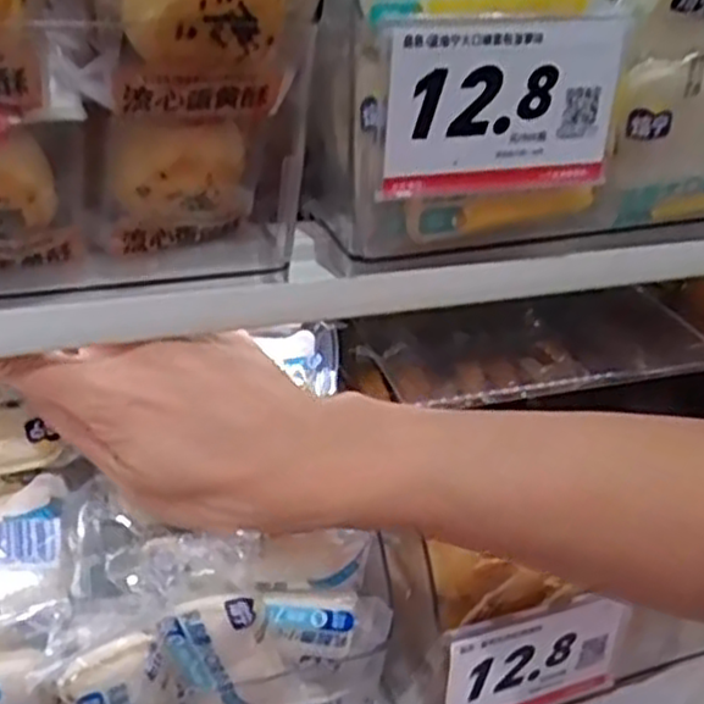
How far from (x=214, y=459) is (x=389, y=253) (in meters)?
0.113

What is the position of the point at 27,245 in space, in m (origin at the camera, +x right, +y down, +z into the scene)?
(-0.118, -0.038, 0.322)

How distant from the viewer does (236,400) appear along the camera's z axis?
13.37 inches

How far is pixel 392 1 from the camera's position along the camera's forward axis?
325 mm

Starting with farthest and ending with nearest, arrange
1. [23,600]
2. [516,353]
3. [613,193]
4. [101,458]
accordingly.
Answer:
[516,353] → [613,193] → [101,458] → [23,600]

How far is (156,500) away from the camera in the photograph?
1.106ft

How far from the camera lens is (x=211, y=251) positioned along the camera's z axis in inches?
14.52

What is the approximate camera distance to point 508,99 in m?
0.327

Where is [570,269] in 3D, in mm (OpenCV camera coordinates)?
(99, -38, 400)

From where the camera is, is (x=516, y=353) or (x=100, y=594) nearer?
(x=100, y=594)

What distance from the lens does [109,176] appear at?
1.058ft

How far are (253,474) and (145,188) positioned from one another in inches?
4.48

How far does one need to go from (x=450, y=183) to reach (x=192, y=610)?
18.9 centimetres

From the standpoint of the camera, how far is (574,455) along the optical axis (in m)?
0.316

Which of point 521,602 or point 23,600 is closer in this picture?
point 23,600

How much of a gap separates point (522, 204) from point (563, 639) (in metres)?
0.209

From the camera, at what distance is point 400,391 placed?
2.018 ft

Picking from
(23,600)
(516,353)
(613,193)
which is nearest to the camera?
(23,600)

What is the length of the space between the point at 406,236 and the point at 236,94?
9.3cm

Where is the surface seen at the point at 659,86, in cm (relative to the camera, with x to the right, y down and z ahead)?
(12.5, -10.8, 35.9)

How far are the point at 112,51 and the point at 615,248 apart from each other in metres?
0.236

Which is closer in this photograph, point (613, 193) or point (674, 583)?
point (674, 583)

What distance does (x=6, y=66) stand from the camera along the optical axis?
273 millimetres
